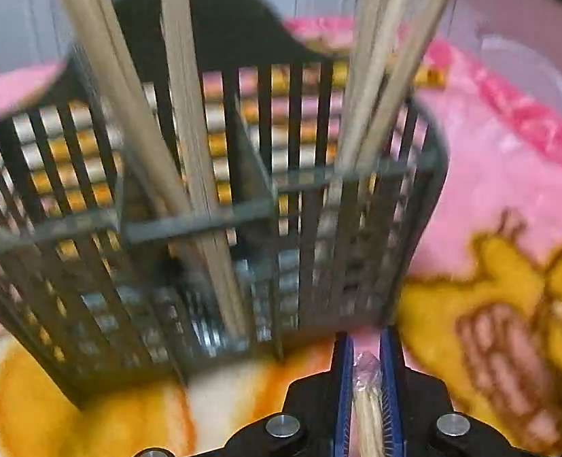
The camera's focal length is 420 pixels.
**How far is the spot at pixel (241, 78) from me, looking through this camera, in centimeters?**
Approximately 18.0 centimeters.

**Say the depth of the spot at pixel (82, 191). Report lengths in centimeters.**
Approximately 18.9 centimeters.

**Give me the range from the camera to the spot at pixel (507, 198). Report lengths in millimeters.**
Approximately 290 millimeters.

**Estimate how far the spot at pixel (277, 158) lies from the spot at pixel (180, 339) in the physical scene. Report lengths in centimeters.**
Approximately 10.1 centimeters.

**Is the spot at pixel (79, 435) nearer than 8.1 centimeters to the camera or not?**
No.

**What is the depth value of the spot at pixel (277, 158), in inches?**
Approximately 8.4 inches.

